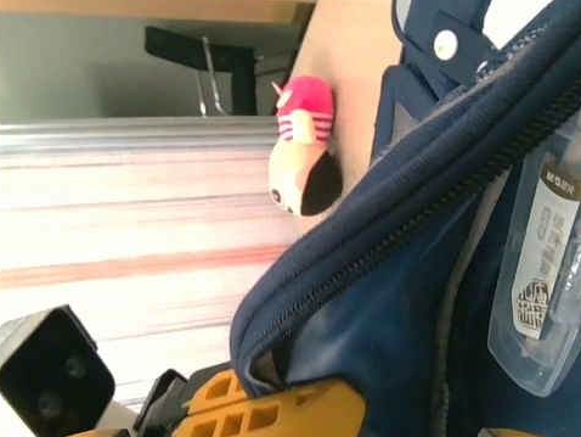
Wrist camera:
- Suppose a light puff of air blows the zip located at [379, 253] slightly toward the camera's right. Do the zip located at [379, 253] and the white label located at [560, 190] end up further apart or closer together?
1. further apart
2. closer together
- 2
- Counting pixel columns from the left edge, does the zip located at [379, 253] sit in a higher-numbered column than the white label located at [560, 190]?
1. yes
2. no
- 2
